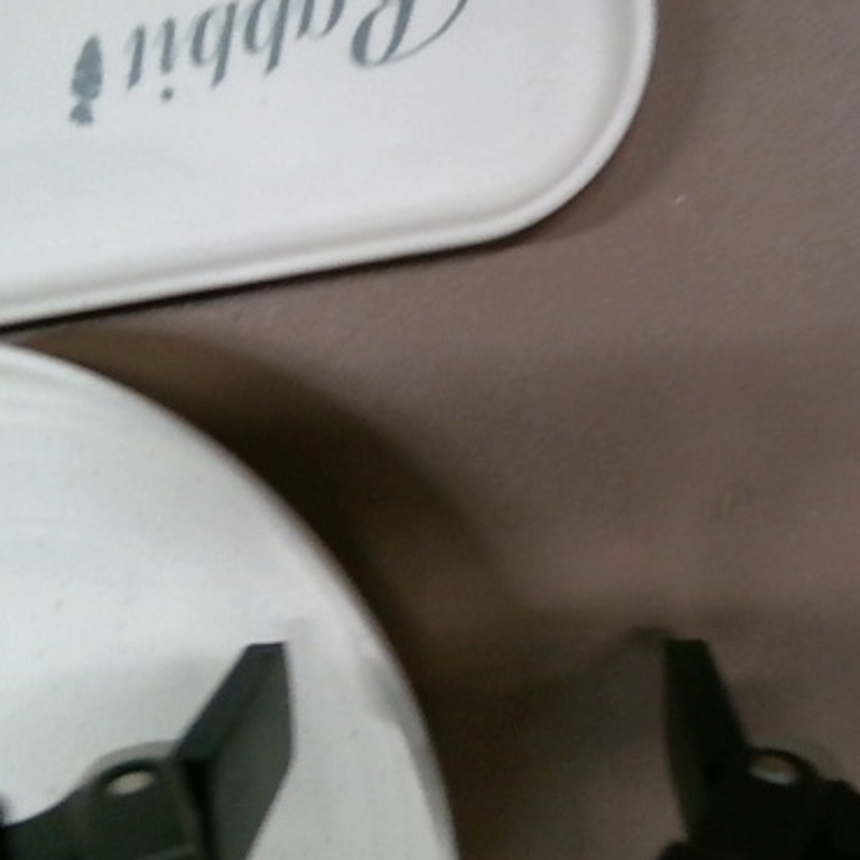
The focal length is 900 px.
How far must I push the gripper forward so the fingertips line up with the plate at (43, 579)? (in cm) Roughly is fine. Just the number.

1

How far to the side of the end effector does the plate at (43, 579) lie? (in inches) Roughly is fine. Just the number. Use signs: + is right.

-3

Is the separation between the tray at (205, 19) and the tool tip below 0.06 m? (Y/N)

N

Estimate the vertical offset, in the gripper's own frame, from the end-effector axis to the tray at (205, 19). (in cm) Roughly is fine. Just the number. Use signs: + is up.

12

